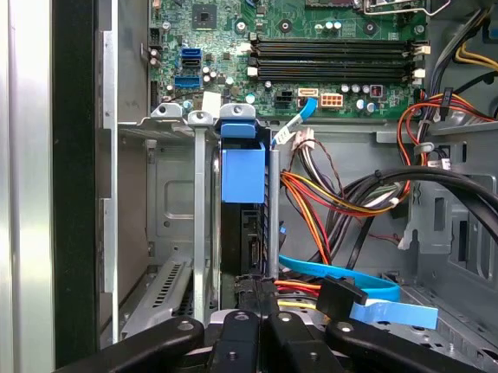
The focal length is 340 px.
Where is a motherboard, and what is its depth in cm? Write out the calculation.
Pixel: (269, 33)
Endpoints: (150, 36), (424, 38)
Span in the image = sqrt((424 - 150)^2 + (38 - 36)^2) = 274 px
Real span ≈ 24.5 cm
Depth = focal length * real span / span in the image = 340 * 24.5 / 274 = 30.4 cm
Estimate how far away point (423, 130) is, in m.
0.292
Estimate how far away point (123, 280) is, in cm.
23.4
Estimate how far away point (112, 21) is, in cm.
15.7
